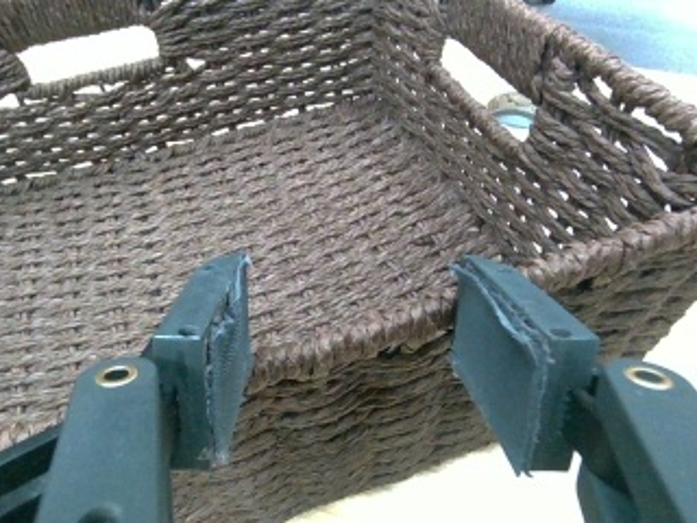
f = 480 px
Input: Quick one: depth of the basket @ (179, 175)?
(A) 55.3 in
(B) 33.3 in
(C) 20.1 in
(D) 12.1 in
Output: D
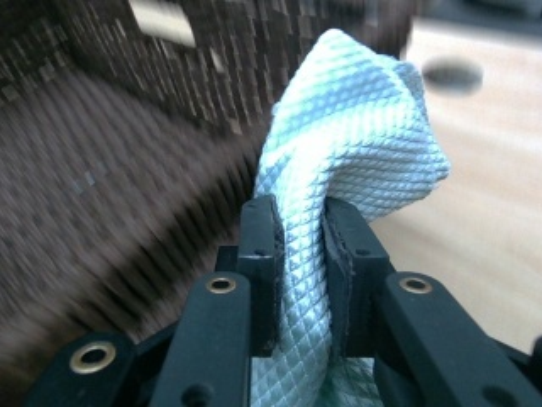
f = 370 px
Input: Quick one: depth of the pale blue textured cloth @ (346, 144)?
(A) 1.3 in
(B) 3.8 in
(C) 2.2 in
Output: B
